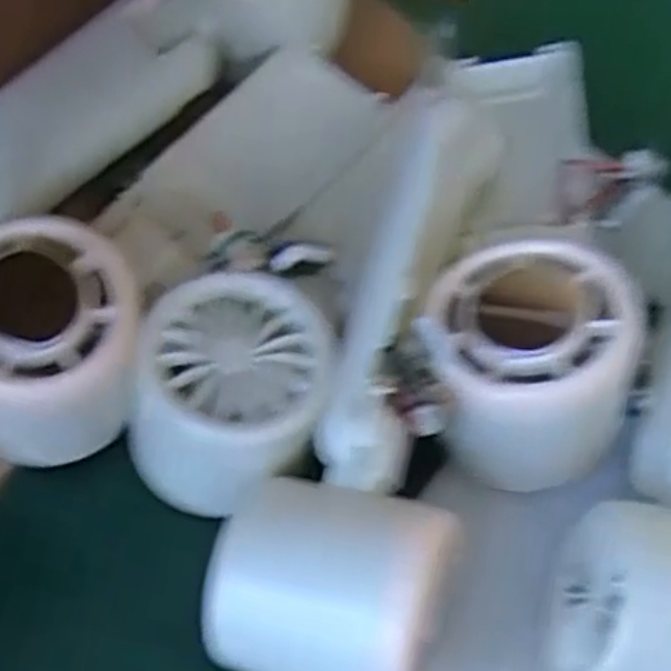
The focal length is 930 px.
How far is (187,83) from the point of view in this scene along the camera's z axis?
31.7cm

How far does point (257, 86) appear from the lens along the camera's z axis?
316 millimetres

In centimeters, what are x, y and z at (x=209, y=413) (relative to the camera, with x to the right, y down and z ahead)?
(-3.4, 2.1, 24.5)

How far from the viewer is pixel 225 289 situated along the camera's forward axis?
0.264m

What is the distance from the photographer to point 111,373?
9.63 inches

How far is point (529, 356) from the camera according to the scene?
26.2cm

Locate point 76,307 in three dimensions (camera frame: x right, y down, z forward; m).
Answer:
(-0.069, -0.008, 0.245)

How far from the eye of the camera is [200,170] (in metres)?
0.303

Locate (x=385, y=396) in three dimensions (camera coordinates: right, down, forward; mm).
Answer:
(13, 17, 256)

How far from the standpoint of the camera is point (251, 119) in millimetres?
311

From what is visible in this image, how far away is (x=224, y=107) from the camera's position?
1.025 ft

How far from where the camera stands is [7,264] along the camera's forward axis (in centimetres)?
24.6
